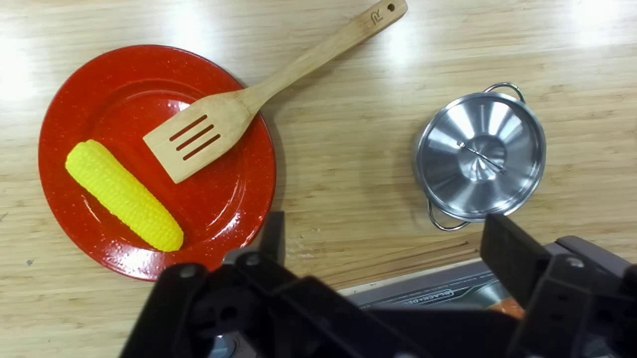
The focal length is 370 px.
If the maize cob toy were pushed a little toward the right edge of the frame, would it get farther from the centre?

No.

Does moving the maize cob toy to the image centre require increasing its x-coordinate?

Yes.

